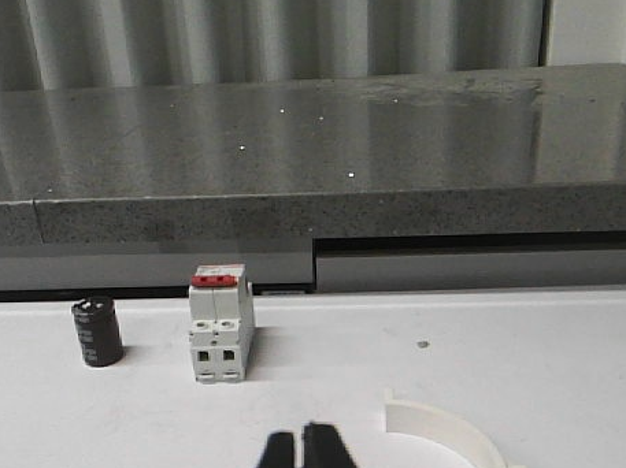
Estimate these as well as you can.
Query: The length of the black cylinder at pixel x=92, y=312 is what (cm)? Round it. Leave out the unit.
Result: 5
Query: Compute the depth of the black cylinder at pixel x=92, y=312 in camera coordinates. Report lengths in cm. Round it. Leave out the unit.
Result: 49
